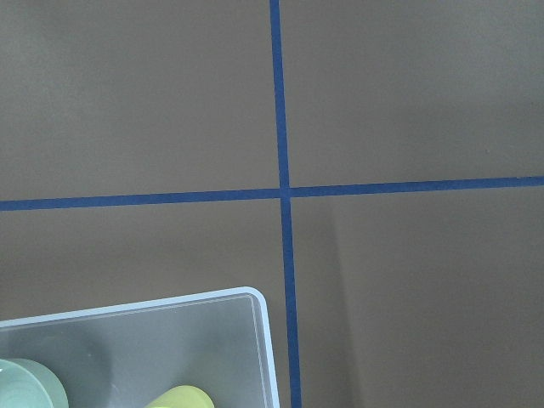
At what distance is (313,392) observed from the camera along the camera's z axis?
0.371 metres

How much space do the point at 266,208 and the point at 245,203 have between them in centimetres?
2.2

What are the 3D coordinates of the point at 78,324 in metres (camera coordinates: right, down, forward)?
(-0.185, 0.113, 0.377)

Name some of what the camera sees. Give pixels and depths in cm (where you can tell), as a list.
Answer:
- bowl (25, 388): 37.0 cm
- box (171, 332): 37.6 cm
- cup (183, 398)

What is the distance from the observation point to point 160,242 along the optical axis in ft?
1.273

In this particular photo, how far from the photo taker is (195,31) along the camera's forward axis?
413 mm

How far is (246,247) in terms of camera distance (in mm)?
387

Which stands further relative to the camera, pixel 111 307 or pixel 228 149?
pixel 228 149

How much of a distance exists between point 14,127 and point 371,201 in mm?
370

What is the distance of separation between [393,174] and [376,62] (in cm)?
11.9

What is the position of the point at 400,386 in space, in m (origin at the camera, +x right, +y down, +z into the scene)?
(0.121, 0.169, 0.371)

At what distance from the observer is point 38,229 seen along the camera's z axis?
39.0cm

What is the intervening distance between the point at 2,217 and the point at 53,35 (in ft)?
0.642

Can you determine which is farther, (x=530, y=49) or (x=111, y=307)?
(x=530, y=49)

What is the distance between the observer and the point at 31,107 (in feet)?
1.326

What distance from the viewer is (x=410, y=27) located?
1.355 ft

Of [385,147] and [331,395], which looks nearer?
[331,395]

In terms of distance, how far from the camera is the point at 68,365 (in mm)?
373
